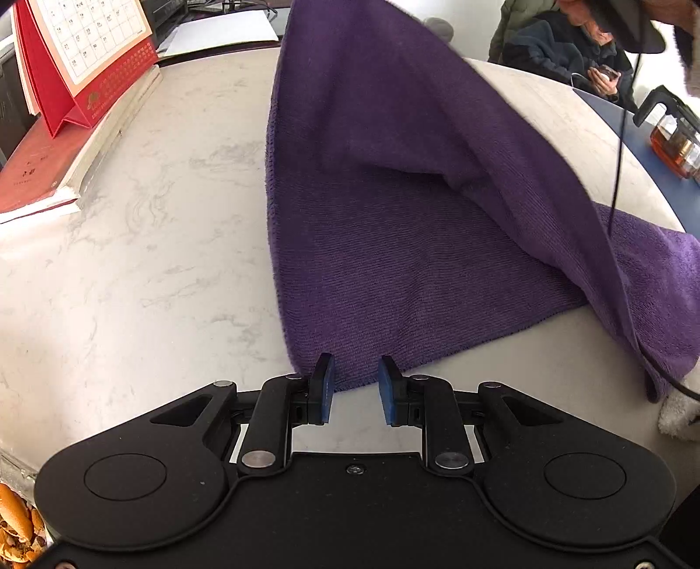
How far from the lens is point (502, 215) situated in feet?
0.703

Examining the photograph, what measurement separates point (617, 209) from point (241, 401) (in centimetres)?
38.7

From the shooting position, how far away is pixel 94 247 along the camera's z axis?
0.194 meters

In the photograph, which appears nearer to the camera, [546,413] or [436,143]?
[546,413]

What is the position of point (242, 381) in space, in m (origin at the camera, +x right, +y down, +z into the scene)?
(-0.059, 0.051, 0.163)

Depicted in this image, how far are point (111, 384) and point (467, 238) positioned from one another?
239 mm

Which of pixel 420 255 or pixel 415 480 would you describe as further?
pixel 420 255

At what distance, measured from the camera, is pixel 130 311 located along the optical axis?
174 mm

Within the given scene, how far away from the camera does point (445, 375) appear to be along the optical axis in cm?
16.8

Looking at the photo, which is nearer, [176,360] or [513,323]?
[176,360]

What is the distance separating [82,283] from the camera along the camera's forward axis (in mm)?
179

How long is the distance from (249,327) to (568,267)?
0.683 ft

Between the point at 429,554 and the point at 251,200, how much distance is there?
23.1 cm

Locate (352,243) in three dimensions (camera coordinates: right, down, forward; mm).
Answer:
(-1, -25, 190)

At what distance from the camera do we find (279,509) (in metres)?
0.047

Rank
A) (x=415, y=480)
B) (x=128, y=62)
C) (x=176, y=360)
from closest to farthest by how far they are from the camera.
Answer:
(x=415, y=480), (x=176, y=360), (x=128, y=62)

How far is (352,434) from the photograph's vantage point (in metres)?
0.155

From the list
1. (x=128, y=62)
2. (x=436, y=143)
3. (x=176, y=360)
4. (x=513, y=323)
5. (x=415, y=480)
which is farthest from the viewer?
(x=128, y=62)

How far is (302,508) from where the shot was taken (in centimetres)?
4.8

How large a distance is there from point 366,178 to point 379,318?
0.348 feet

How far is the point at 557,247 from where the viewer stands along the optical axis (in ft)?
0.613

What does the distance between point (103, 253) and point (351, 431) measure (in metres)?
0.214

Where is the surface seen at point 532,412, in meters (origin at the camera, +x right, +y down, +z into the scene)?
(0.049, 0.035, 0.076)
